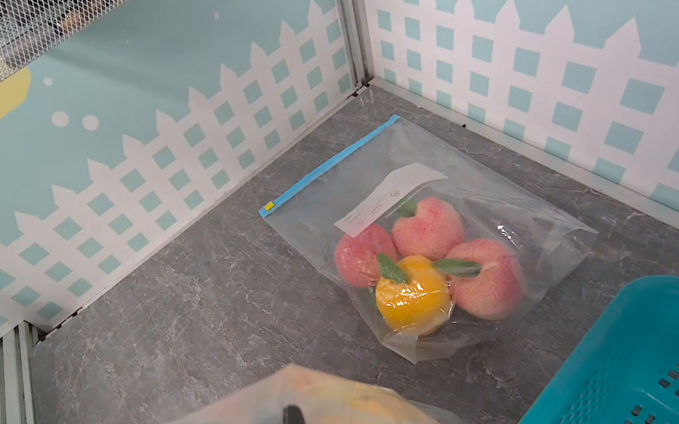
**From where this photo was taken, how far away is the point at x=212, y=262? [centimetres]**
53.8 centimetres

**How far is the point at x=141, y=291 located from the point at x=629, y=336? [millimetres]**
558 millimetres

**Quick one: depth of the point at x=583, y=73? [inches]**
18.6 inches

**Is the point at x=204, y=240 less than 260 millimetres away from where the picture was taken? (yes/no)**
no

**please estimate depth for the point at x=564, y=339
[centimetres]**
39.9 centimetres

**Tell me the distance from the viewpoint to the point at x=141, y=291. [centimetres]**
53.2 centimetres

